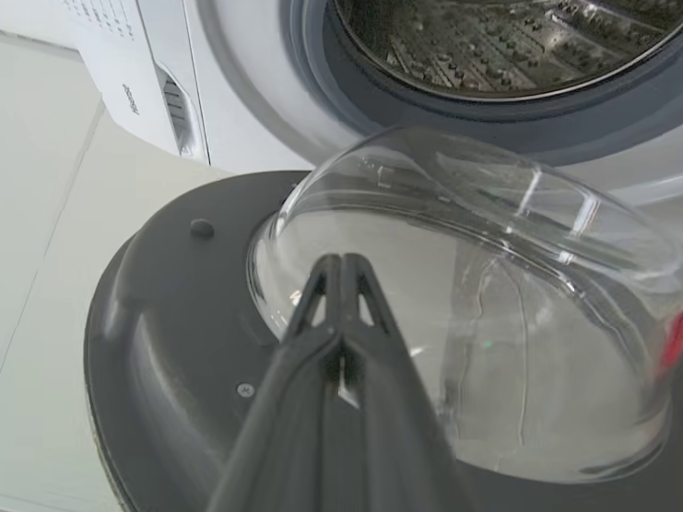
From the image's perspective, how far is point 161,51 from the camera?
38.9 cm

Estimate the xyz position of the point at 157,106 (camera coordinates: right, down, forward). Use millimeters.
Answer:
(-195, -158, 474)

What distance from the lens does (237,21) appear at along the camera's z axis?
1.160 feet

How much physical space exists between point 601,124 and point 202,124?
15.70 inches

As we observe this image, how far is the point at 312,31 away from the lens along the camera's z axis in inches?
13.68

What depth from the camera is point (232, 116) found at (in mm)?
464

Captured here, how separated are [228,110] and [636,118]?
376 mm

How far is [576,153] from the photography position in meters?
0.453

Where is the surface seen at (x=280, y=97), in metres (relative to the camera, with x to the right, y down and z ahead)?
(-0.061, -0.157, 0.446)

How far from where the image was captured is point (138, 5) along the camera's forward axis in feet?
1.137

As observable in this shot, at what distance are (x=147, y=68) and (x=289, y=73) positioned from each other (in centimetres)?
13.5

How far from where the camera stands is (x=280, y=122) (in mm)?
491

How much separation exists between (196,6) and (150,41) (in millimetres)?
73

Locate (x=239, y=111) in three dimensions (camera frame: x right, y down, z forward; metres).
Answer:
(-0.105, -0.146, 0.457)

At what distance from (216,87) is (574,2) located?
0.519 m

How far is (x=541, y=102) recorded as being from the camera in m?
0.506

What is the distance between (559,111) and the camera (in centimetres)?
48.1
